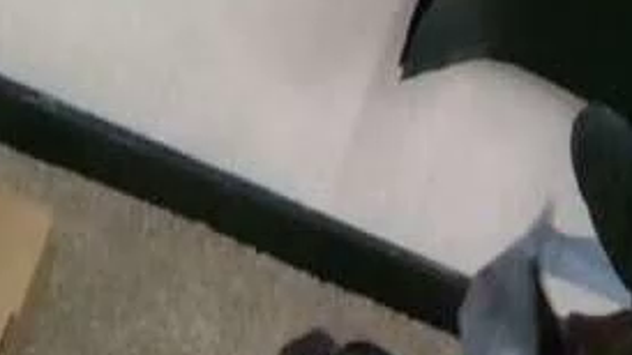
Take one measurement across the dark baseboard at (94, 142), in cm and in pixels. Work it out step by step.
Physical span ≈ 4.6 cm
Opposite edges: (81, 175), (104, 122)
Span in pixels = √((104 − 81)² + (175 − 122)²) = 58 px
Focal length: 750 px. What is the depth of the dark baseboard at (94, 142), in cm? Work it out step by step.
Distance = focal length × physical span ÷ span in pixels = 750 × 4.6 ÷ 58 = 59.5 cm
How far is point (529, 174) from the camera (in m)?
0.55
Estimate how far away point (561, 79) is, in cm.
47.5
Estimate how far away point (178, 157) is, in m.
0.60
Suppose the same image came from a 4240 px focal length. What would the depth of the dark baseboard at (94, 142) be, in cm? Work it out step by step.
Distance = focal length × physical span ÷ span in pixels = 4240 × 4.6 ÷ 58 = 336.3 cm
